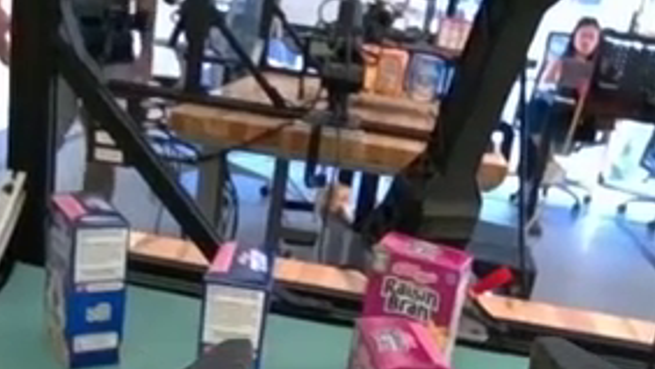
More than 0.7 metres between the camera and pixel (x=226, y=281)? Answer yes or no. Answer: No
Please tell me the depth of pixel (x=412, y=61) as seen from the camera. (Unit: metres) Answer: 2.198 metres
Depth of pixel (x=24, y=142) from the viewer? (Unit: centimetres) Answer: 71.7 centimetres
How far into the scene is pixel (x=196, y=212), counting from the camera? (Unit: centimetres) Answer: 72.8 centimetres
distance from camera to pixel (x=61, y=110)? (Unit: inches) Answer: 28.6 inches
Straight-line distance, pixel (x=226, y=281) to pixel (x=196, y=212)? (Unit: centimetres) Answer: 24.8 centimetres
